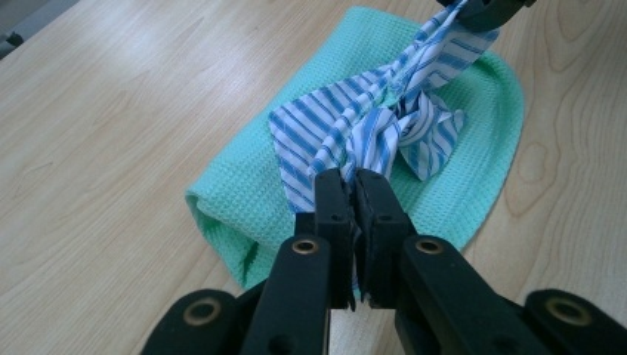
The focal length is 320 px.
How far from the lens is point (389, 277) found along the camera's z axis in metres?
0.08

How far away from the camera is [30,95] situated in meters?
0.28

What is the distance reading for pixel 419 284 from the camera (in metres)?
0.06

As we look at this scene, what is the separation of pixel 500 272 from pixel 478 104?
0.09 metres

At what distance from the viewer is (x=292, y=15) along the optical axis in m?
0.26

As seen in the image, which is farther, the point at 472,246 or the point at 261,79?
the point at 261,79

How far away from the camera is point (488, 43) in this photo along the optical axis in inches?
4.95

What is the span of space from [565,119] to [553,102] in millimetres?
12

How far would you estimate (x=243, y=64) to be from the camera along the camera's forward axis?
242 millimetres

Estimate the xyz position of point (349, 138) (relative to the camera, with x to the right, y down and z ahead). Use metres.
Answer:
(0.013, -0.014, 0.115)

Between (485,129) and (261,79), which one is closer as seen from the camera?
(485,129)

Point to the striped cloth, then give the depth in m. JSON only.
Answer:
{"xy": [355, 129], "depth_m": 0.113}

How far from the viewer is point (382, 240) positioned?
7.5 centimetres

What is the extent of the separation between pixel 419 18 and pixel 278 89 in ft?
0.37

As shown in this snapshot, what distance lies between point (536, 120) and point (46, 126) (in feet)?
1.11

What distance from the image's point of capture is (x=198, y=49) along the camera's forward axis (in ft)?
0.86

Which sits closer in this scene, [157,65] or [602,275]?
[602,275]

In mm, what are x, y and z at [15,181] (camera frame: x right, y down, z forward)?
(-210, 2, 224)
